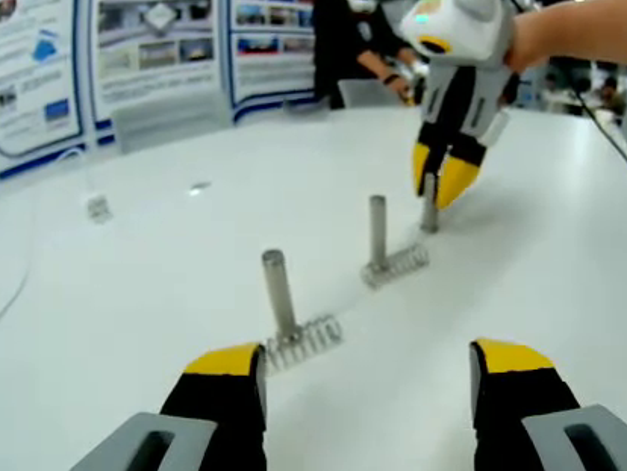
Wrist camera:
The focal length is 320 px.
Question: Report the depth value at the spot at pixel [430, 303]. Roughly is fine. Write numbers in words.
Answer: twenty centimetres

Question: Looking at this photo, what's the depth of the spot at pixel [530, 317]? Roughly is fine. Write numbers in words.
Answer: seventeen centimetres

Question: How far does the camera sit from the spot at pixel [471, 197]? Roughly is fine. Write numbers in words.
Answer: thirty-five centimetres

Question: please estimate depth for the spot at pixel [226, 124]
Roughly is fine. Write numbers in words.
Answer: one hundred ten centimetres

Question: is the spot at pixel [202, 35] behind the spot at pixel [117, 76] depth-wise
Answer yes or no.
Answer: yes

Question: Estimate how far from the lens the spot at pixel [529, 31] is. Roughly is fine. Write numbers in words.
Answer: eighteen centimetres

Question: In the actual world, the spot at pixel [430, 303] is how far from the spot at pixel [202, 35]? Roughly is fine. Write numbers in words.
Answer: two hundred thirty-two centimetres

